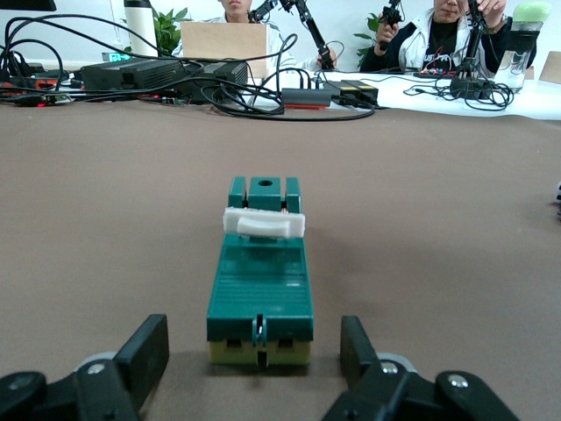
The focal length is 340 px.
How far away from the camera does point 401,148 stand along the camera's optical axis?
0.427 meters

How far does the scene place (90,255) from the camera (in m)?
0.215

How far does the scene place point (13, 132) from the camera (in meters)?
0.444

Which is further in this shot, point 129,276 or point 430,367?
point 129,276

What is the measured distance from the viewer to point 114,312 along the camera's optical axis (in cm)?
17.2

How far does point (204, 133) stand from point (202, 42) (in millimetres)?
698

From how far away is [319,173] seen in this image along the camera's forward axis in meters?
0.348

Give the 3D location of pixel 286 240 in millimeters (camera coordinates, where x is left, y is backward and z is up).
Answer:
(-2, -180, -14)

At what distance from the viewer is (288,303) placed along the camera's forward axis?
142mm

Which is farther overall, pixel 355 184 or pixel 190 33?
pixel 190 33

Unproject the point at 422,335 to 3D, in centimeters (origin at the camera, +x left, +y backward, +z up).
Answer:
(-6.8, -16.5, -5.9)

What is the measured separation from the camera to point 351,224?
10.18 inches

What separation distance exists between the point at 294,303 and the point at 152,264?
0.108 m

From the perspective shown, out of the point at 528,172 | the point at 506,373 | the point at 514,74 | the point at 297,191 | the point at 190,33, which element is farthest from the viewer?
the point at 190,33

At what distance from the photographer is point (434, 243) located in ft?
0.780

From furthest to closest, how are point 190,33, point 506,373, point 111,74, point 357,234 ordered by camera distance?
point 190,33 → point 111,74 → point 357,234 → point 506,373

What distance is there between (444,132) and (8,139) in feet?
1.929

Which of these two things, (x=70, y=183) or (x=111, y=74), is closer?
(x=70, y=183)

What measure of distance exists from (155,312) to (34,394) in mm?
78

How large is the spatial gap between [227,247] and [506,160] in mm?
376

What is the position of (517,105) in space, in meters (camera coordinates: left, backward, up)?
(-0.509, -0.731, 0.236)

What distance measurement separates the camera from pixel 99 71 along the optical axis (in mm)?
648

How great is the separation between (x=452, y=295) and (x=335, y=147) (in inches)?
10.50
